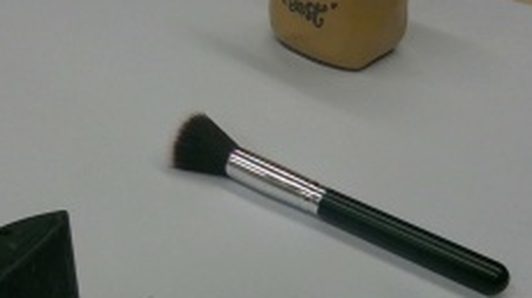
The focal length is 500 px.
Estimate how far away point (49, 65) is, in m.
0.30
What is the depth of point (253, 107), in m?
0.27
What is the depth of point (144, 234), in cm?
20.1
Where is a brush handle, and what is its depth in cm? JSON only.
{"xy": [412, 243], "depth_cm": 18.6}
